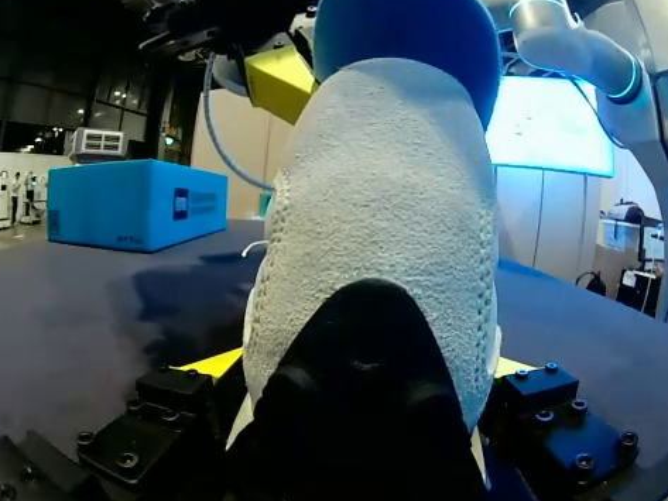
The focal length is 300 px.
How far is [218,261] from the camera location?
1.297ft

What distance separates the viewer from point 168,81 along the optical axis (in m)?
5.254

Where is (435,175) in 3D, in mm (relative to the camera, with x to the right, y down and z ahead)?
(24, -18, 66)

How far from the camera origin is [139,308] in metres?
0.206

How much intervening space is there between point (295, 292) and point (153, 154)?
716.8cm

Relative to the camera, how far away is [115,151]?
242.5 centimetres

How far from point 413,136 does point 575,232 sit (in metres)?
2.854

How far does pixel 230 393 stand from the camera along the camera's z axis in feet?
0.265

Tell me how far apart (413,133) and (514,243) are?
251.1cm

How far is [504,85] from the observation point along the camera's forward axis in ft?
5.045

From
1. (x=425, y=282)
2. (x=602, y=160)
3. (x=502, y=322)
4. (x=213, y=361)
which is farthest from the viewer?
(x=602, y=160)

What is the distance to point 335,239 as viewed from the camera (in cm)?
6.5

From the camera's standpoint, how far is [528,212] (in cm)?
205.3

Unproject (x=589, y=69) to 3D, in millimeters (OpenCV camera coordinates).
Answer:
(446, -321, 305)

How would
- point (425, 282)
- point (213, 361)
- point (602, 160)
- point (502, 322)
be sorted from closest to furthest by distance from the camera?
1. point (425, 282)
2. point (213, 361)
3. point (502, 322)
4. point (602, 160)

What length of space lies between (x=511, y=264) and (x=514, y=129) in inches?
62.50

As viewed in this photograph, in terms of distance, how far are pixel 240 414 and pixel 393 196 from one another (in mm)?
79

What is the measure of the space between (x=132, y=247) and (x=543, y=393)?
501 millimetres

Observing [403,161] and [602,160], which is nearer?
[403,161]

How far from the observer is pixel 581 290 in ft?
1.027

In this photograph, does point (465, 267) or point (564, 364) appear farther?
point (564, 364)

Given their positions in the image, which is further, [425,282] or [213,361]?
[213,361]

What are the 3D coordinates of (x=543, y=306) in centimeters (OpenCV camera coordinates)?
(22.1, 6.3, 25.8)
